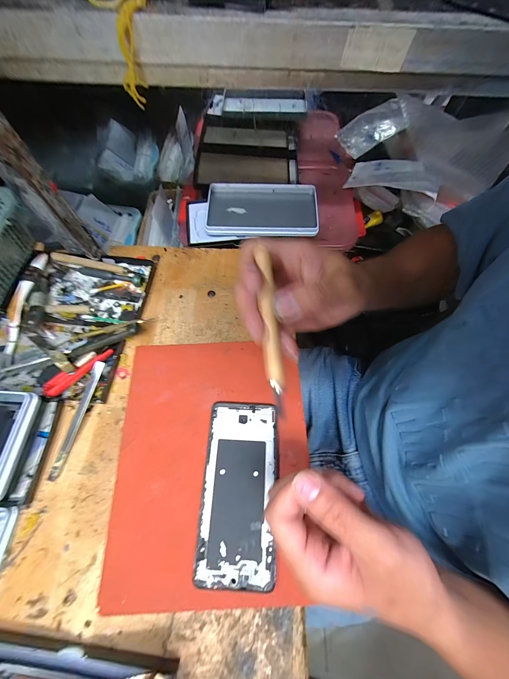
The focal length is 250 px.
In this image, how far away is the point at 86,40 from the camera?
0.191 m

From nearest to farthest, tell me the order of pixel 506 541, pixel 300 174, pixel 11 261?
pixel 506 541
pixel 11 261
pixel 300 174

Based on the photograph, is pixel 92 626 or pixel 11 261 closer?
pixel 92 626

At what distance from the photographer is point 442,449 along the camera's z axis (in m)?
0.257

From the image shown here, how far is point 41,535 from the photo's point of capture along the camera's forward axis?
24.4cm

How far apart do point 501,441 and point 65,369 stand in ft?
1.376

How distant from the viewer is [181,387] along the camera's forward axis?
0.298 m

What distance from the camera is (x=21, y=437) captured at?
251 millimetres

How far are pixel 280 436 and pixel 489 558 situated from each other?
0.680 ft

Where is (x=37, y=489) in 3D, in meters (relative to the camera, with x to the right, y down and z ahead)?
(-0.219, 0.151, 0.257)

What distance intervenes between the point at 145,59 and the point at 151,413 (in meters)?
0.316

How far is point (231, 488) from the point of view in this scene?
0.251 m

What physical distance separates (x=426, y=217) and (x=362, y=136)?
0.196 metres

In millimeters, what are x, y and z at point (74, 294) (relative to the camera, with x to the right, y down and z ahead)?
(-245, -62, 347)

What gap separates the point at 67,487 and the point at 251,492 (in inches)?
7.42

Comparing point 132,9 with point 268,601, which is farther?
point 268,601

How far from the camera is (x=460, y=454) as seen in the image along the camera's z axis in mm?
237

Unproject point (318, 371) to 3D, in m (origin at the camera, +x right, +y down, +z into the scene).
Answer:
(0.117, 0.059, 0.464)

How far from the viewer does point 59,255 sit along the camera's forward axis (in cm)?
35.0

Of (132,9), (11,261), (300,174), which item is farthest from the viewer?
(300,174)

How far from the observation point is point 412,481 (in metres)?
0.293

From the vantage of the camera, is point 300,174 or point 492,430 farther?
point 300,174

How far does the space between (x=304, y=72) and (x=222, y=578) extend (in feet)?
1.406
